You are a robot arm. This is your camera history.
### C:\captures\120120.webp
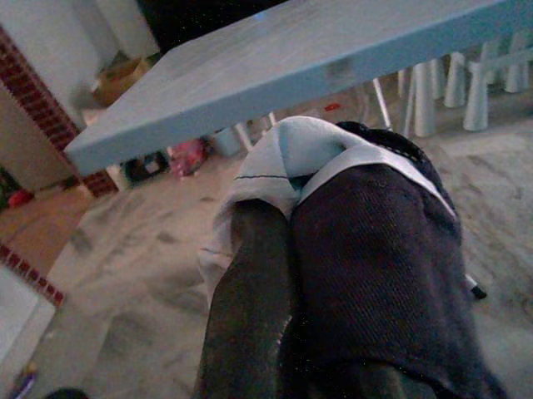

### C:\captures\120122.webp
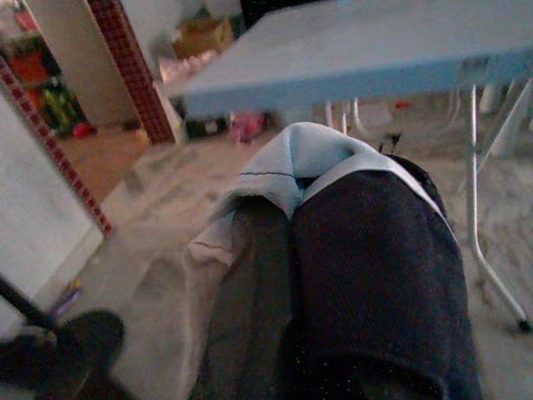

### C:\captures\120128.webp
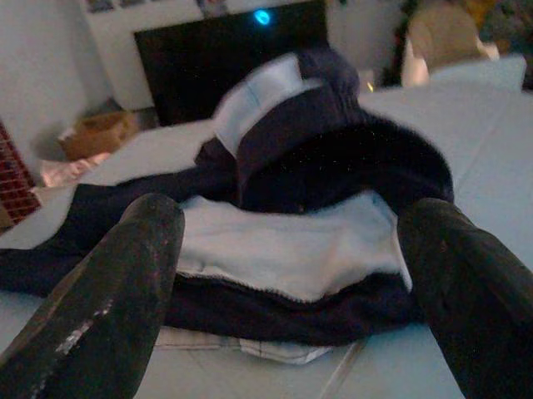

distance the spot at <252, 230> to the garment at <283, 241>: 1.0 inches.
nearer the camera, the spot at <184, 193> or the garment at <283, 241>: The garment at <283, 241>.
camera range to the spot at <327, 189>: 10.0 inches.
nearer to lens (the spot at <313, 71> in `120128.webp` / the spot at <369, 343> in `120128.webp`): The spot at <369, 343> in `120128.webp`.
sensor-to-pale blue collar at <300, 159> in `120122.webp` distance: 3.5 inches.
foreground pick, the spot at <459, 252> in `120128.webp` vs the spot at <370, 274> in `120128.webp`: The spot at <459, 252> in `120128.webp`.
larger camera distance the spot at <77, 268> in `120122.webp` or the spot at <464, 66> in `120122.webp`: The spot at <77, 268> in `120122.webp`.
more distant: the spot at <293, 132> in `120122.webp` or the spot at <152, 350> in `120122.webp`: The spot at <152, 350> in `120122.webp`.
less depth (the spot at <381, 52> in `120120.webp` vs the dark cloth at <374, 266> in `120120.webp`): The dark cloth at <374, 266> in `120120.webp`.
